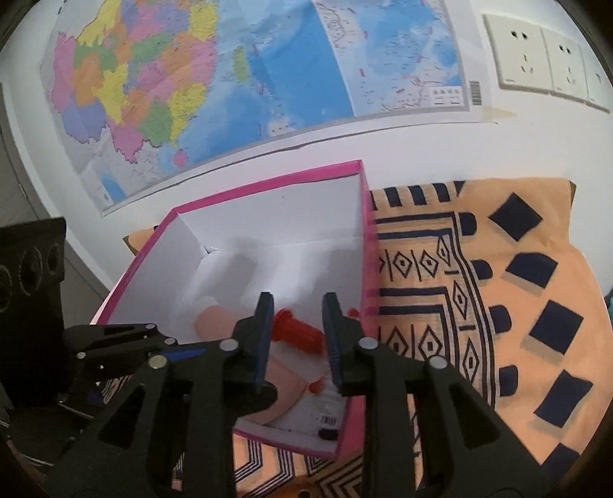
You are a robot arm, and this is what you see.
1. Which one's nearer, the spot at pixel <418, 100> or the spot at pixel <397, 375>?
It's the spot at pixel <397, 375>.
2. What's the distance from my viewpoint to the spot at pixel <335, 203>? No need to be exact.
Its depth is about 0.27 meters.
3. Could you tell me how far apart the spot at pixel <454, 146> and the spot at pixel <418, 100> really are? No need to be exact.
roughly 0.07 meters
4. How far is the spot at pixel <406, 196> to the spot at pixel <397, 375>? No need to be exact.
I get 0.23 meters.
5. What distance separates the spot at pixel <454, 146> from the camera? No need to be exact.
It's about 0.21 meters away.
